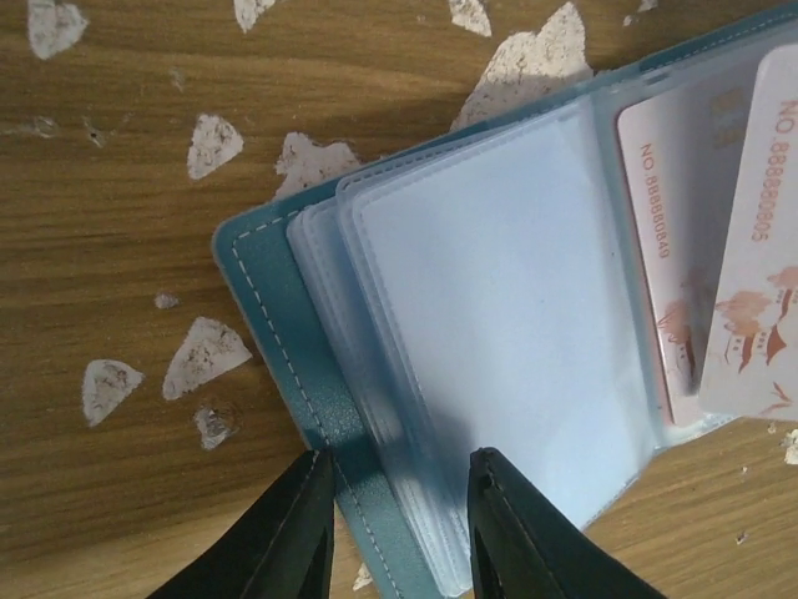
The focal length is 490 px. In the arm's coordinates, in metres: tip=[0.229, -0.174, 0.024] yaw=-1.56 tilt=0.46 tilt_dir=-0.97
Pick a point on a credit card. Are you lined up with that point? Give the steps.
Credit card: pixel (752, 355)
Spot straight below the gripper: (401, 480)
Error right in the picture: about 0.076 m
Error up in the picture: about 0.020 m
Picture right, in the arm's axes = (cos(yaw), sin(yaw)) = (cos(-1.56), sin(-1.56)) = (0.011, -1.000)
Picture up, in the arm's axes = (-sin(yaw), cos(yaw)) = (1.000, 0.011)
Move = error right * picture right + error up * picture up = 0.076 * (0.011, -1.000) + 0.020 * (1.000, 0.011) = (0.021, -0.076) m
Goal = tip + move = (0.229, -0.174) + (0.021, -0.076) = (0.250, -0.250) m
Length of the move = sqrt(0.021^2 + (-0.076)^2) = 0.079 m
Lined up (within 0.02 m)? 0.079 >= 0.02, so no
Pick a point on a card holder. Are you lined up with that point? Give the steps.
Card holder: pixel (400, 273)
Spot straight below the gripper: (401, 480)
Error right in the picture: about -0.003 m
Error up in the picture: about 0.042 m
Picture right, in the arm's axes = (cos(yaw), sin(yaw)) = (cos(-1.56), sin(-1.56)) = (0.011, -1.000)
Picture up, in the arm's axes = (-sin(yaw), cos(yaw)) = (1.000, 0.011)
Move = error right * picture right + error up * picture up = -0.003 * (0.011, -1.000) + 0.042 * (1.000, 0.011) = (0.042, 0.003) m
Goal = tip + move = (0.229, -0.174) + (0.042, 0.003) = (0.271, -0.171) m
Length of the move = sqrt(0.042^2 + 0.003^2) = 0.042 m
Lined up (within 0.02 m)? 0.042 >= 0.02, so no
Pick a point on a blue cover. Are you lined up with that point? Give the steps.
Blue cover: pixel (253, 255)
Spot straight below the gripper: (401, 480)
Error right in the picture: about -0.025 m
Error up in the picture: about 0.045 m
Picture right, in the arm's axes = (cos(yaw), sin(yaw)) = (cos(-1.56), sin(-1.56)) = (0.011, -1.000)
Picture up, in the arm's axes = (-sin(yaw), cos(yaw)) = (1.000, 0.011)
Move = error right * picture right + error up * picture up = -0.025 * (0.011, -1.000) + 0.045 * (1.000, 0.011) = (0.045, 0.025) m
Goal = tip + move = (0.229, -0.174) + (0.045, 0.025) = (0.274, -0.149) m
Length of the move = sqrt(0.045^2 + 0.025^2) = 0.051 m
Lined up (within 0.02 m)? 0.051 >= 0.02, so no
